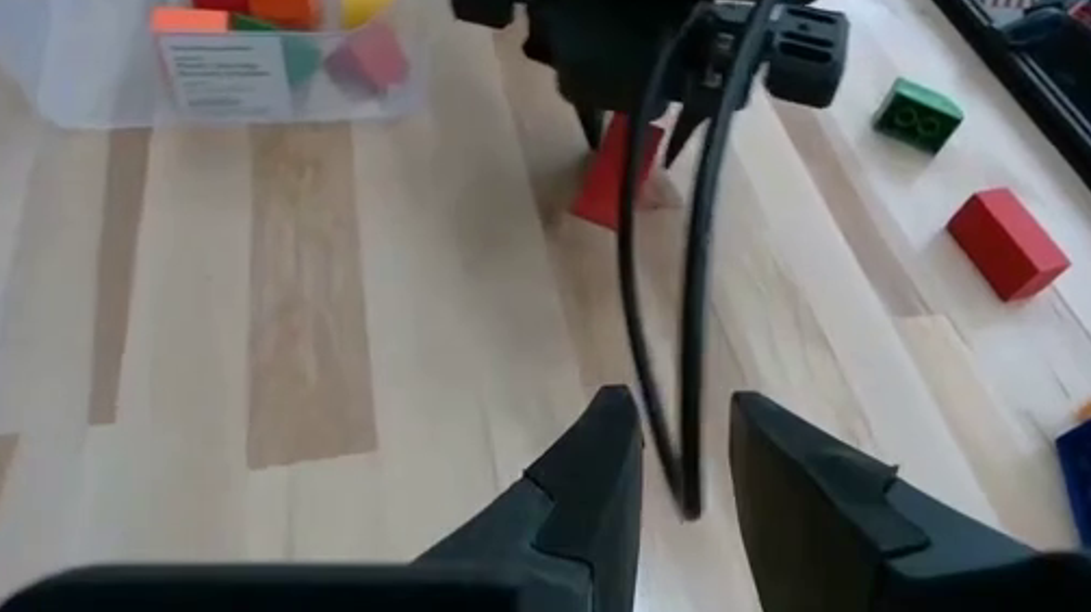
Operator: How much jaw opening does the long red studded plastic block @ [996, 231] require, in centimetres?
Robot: 4.2
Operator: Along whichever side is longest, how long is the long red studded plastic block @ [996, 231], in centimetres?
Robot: 6.5
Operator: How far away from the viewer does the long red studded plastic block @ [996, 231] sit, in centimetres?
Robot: 40.6
